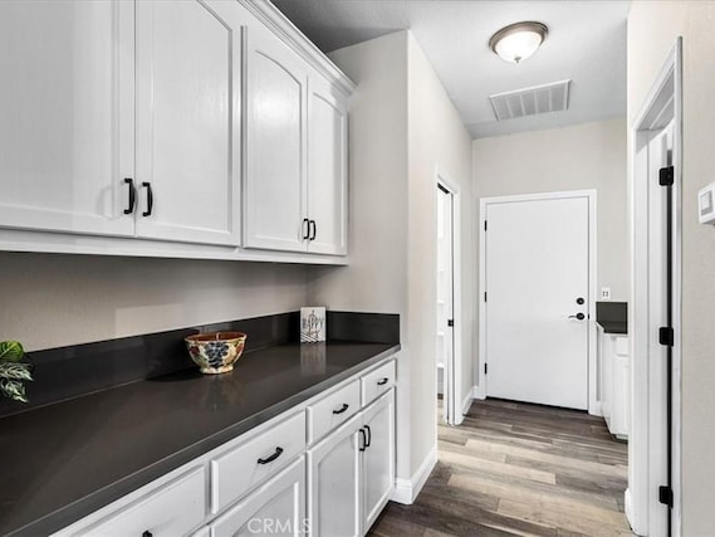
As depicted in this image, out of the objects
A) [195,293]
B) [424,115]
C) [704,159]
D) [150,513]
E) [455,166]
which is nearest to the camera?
[150,513]

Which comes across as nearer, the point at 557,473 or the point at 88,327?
the point at 88,327

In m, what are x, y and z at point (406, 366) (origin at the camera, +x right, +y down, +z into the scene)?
(0.27, 0.55, 2.27)

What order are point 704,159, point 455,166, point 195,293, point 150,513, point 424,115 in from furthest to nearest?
point 455,166 > point 424,115 > point 195,293 > point 704,159 > point 150,513

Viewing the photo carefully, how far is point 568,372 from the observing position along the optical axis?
373cm

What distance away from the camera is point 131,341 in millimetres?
1450

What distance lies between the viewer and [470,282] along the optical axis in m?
3.87

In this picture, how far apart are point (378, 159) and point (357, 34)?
0.71 metres

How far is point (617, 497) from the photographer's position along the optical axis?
232 cm

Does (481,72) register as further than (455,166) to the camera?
No

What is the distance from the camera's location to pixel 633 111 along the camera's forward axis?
205 cm

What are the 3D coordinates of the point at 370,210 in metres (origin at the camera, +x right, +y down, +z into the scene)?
(0.07, -0.33, 2.33)

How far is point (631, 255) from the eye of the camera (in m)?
2.06

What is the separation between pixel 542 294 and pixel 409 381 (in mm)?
2143

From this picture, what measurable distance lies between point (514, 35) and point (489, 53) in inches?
11.0

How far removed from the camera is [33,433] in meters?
0.99

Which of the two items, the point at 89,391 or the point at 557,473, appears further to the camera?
the point at 557,473

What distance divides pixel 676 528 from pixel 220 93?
85.3 inches

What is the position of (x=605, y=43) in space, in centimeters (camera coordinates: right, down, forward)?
(144, -131, 238)

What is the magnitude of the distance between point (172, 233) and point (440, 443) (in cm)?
256

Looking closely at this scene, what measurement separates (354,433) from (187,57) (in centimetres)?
156

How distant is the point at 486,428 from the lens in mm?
3302

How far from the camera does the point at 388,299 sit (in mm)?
2274
